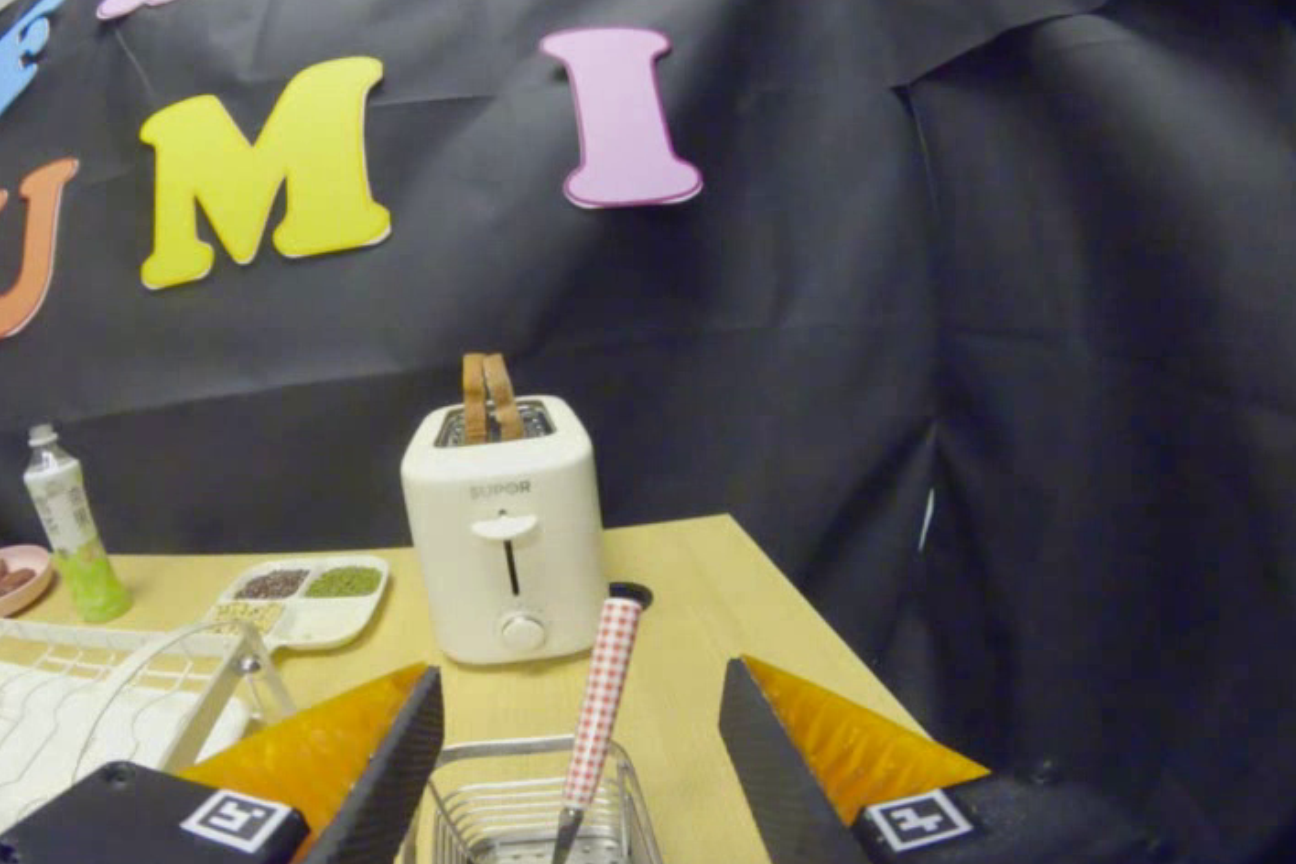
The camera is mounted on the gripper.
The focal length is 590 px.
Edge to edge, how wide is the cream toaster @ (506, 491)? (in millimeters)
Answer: 117 mm.
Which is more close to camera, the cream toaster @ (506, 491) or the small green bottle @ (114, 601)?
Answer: The cream toaster.
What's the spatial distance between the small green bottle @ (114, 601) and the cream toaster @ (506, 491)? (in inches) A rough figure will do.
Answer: 18 in.
